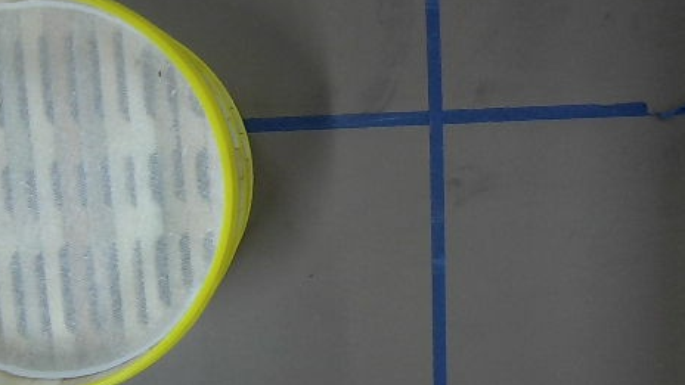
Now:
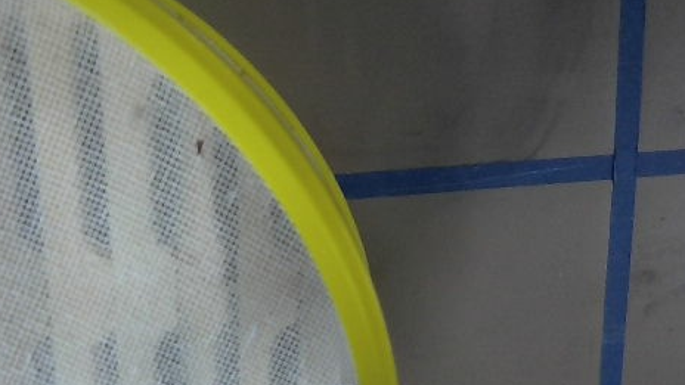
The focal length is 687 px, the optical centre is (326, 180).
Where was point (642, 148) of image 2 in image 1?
[445, 107]
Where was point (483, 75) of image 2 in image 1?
[353, 66]
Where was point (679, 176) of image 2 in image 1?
[468, 124]
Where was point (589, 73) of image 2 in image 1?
[411, 66]
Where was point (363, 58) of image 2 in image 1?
[289, 56]
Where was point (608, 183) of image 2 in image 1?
[427, 127]
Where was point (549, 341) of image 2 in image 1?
[399, 219]
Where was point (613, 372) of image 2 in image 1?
[439, 241]
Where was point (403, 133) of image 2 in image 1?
[311, 96]
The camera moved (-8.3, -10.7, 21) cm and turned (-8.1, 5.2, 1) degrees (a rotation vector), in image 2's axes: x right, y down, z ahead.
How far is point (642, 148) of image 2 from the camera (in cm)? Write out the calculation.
Same point in image 1: (445, 107)
Lens distortion: small
With the camera's turn undone = (445, 107) rotated by (8.1, -5.2, -1) degrees = (382, 6)
Parallax in x = 382 - 642 = -260 px
Pixels from centre = 382 - 326 = 56 px
Depth = (focal length × move right - pixels from centre × move ahead) / parallax = (687 × (-8.3) - 56 × 21) / (-260) = (-5702.1 - 1176) / (-260) = -6878.1 / (-260) = 26.5 cm
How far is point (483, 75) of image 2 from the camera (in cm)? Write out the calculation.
Same point in image 1: (353, 66)
Lens distortion: small
With the camera's turn undone = (353, 66) rotated by (8.1, -5.2, -1) degrees = (287, -37)
Parallax in x = 287 - 483 = -196 px
Pixels from centre = 287 - 326 = -39 px
Depth = (focal length × move right - pixels from centre × move ahead) / parallax = (687 × (-8.3) - (-39) × 21) / (-196) = (-5702.1 - (-819)) / (-196) = -4883.1 / (-196) = 24.9 cm
